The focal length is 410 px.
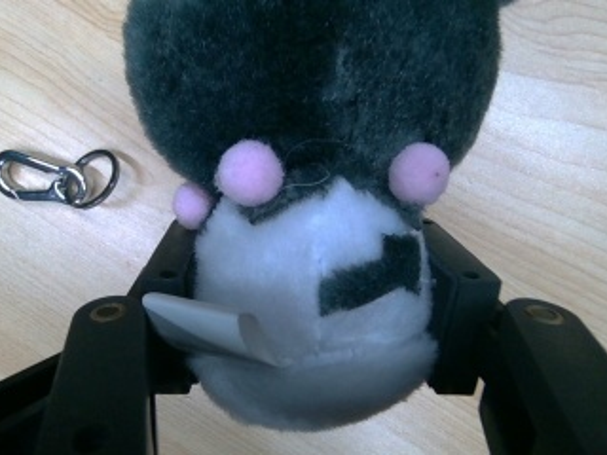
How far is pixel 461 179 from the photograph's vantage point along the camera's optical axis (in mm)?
187

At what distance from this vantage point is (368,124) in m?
0.07

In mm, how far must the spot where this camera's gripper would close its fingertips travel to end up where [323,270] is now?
47

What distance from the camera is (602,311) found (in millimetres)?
192

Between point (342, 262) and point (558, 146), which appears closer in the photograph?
point (342, 262)

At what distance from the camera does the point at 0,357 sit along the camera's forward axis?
0.19 metres

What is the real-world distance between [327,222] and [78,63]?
0.17 metres

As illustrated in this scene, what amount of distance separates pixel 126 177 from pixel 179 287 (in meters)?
0.13

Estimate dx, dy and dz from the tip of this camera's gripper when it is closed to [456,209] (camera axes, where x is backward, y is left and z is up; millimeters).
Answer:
(-75, -68, 14)

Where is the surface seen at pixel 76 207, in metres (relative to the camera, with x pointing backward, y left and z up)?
(-0.181, 0.104, 0.009)

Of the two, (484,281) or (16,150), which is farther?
(16,150)

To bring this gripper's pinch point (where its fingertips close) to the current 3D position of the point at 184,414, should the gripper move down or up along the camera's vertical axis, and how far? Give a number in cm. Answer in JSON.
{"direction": "down", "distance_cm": 8.4}

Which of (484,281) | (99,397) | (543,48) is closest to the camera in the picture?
(99,397)

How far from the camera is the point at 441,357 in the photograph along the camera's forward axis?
0.261 ft

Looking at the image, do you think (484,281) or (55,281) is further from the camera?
(55,281)

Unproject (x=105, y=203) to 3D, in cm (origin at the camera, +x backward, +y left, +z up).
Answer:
(-18.7, 9.4, 1.1)

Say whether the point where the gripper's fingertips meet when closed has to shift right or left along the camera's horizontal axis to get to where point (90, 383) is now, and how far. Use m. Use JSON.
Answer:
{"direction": "left", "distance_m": 0.027}

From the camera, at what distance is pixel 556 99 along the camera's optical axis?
0.18m

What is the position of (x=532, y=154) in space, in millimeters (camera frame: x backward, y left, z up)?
(-187, -98, 32)

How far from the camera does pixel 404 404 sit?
19.4 cm

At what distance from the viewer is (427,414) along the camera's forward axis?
0.639 ft

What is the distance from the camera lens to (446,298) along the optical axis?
0.254ft

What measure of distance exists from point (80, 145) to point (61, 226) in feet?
0.13

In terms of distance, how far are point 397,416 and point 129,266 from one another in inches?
5.63

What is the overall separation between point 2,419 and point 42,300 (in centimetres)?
15.6

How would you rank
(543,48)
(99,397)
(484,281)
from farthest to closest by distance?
(543,48), (484,281), (99,397)

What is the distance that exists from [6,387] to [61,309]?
15.1cm
